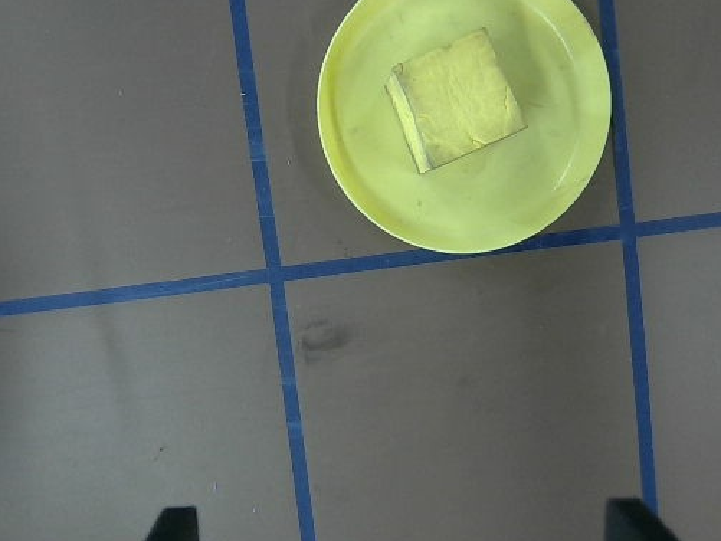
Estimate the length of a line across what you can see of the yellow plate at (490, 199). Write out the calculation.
Actual size: about 18.6 cm
Opposite edges: (317, 104), (609, 104)
Size in pixels = 609 - 317 = 292 px
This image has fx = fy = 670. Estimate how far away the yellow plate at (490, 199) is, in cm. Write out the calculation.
Depth = focal length * actual size / size in pixels = 670 * 18.6 / 292 = 42.7 cm
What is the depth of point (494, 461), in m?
0.459
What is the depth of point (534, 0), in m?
0.422
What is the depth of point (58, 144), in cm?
43.7
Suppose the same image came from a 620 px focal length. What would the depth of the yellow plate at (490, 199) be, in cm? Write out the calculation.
Depth = focal length * actual size / size in pixels = 620 * 18.6 / 292 = 39.5 cm
